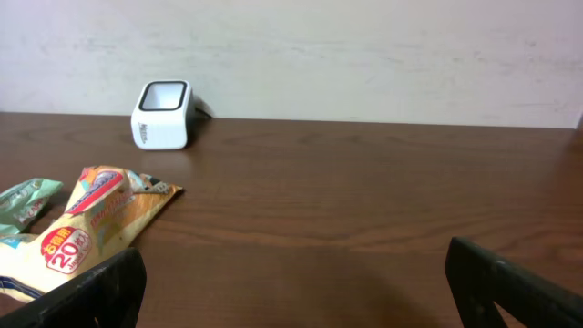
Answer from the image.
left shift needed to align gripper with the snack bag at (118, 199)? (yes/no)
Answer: Yes
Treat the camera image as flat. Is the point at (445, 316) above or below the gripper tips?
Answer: Below
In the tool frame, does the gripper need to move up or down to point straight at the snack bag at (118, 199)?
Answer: Down
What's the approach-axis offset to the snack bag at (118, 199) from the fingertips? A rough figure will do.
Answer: 19 cm
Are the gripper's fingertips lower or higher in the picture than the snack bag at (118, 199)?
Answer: Lower
